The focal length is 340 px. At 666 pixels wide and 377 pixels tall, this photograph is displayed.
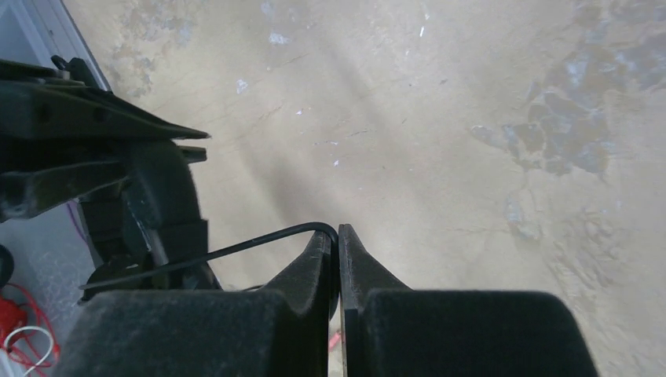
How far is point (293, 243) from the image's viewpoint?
1.341ft

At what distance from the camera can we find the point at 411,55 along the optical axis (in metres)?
0.34

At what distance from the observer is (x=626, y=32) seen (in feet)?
0.90

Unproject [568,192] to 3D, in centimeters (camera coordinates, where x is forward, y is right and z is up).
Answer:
(30.3, 20.5, 0.1)

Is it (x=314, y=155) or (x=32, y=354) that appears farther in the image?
(x=32, y=354)

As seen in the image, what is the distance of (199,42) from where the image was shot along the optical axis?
0.42 m

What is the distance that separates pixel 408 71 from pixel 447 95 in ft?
0.15

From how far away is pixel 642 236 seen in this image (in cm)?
28.8

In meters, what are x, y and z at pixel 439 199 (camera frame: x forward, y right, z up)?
(0.344, 0.101, -0.005)

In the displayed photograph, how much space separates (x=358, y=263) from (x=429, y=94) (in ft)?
0.91

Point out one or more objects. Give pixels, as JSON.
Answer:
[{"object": "cord", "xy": [259, 240]}]

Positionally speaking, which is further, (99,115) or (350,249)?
(99,115)

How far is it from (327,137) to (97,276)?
0.24m

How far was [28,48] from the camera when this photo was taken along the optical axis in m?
0.53

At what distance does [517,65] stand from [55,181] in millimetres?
347

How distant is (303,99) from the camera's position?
1.252ft

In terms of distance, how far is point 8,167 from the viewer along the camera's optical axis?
0.15m
